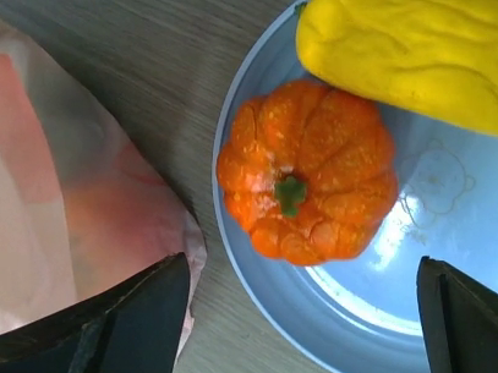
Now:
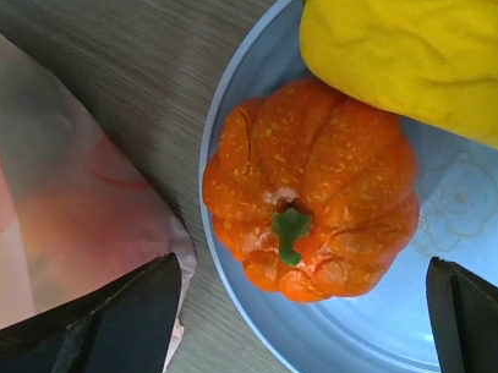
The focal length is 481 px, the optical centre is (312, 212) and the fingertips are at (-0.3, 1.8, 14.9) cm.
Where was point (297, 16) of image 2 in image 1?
[294, 27]
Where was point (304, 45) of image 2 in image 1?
[299, 47]
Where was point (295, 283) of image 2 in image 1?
[294, 245]
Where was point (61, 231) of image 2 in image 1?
[93, 215]
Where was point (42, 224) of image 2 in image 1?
[77, 208]
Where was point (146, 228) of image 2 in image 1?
[164, 217]
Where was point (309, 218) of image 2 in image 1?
[305, 185]
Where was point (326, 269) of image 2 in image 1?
[319, 230]
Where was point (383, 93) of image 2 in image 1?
[361, 79]
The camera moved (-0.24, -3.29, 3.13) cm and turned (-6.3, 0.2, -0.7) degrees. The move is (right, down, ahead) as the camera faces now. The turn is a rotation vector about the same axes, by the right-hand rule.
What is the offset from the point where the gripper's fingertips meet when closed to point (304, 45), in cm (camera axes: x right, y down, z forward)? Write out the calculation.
In image 1: (299, 47)
Lens distortion: small
With the camera's turn undone = (299, 47) rotated by (6.3, -0.2, 0.7) degrees = (299, -15)
Disparity in y = -15 − 45 = -60 px
Pixels from centre = -15 − 212 = -227 px
Depth = (focal length × move down − pixels from centre × move ahead) ÷ disparity = (481 × (-3.29) − (-227) × 3.13) ÷ (-60) = (-1582.49 − (-710.51)) ÷ (-60) = -871.98 ÷ (-60) = 14.5 cm
Right of the camera = (x − centre x) × depth ÷ focal length = (304 − 312) × 14.5 ÷ 481 = -0.2 cm
Down from the camera = (y − centre y) × depth ÷ focal length = (45 − 212) × 14.5 ÷ 481 = -5.0 cm
Offset = (right, down, depth) − fingertips = (-0.2, -5.0, 14.5) − (-0.3, 1.8, 14.9) = (0.1, -6.8, -0.4) cm
Would the fingertips close on that exact spot? no
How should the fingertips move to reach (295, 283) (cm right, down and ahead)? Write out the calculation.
In image 1: (294, 245)
Lens distortion: small
With the camera's turn undone = (294, 245) rotated by (6.3, -0.2, 0.7) degrees = (292, 192)
Disparity in y = 192 − 283 = -91 px
Pixels from centre = 192 − 212 = -20 px
Depth = (focal length × move down − pixels from centre × move ahead) ÷ disparity = (481 × (-3.29) − (-20) × 3.13) ÷ (-91) = (-1582.49 − (-62.6)) ÷ (-91) = -1519.89 ÷ (-91) = 16.7 cm
Right of the camera = (x − centre x) × depth ÷ focal length = (295 − 312) × 16.7 ÷ 481 = -0.6 cm
Down from the camera = (y − centre y) × depth ÷ focal length = (283 − 212) × 16.7 ÷ 481 = 2.5 cm
Offset = (right, down, depth) − fingertips = (-0.6, 2.5, 16.7) − (-0.3, 1.8, 14.9) = (-0.3, 0.7, 1.8) cm
Would the fingertips close on that exact spot? maybe
